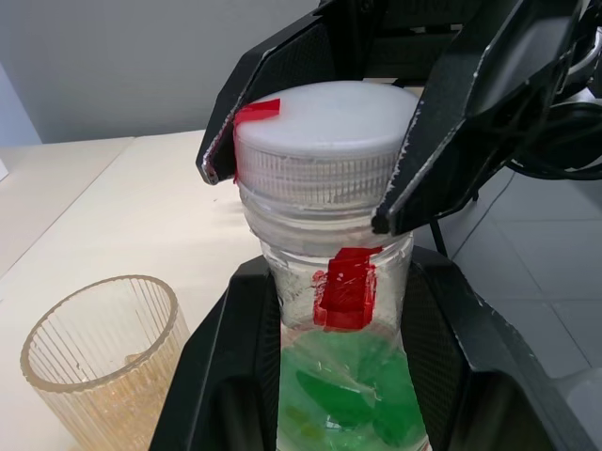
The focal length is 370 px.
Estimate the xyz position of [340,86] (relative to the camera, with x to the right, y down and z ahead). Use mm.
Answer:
(8, -29, 79)

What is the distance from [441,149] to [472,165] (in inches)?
0.50

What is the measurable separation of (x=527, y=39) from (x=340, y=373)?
8.0 centimetres

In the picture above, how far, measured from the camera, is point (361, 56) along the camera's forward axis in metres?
0.113

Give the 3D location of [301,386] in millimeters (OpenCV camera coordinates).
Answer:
(0, 44, 99)

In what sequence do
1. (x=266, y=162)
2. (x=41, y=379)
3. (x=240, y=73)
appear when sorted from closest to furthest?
(x=266, y=162) < (x=240, y=73) < (x=41, y=379)

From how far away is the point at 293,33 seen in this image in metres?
0.091

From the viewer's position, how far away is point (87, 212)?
45.2 cm

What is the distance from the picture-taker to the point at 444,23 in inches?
4.13

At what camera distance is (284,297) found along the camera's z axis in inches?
3.08

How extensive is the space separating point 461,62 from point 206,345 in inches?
2.52

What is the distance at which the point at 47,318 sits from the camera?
0.184 meters

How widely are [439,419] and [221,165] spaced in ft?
0.208

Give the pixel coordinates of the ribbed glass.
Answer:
(99, 361)

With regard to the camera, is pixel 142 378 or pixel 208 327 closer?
pixel 208 327

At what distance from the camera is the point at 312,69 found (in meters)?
0.100

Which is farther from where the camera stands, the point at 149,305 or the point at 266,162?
the point at 149,305

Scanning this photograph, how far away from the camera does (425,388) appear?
7.0 centimetres
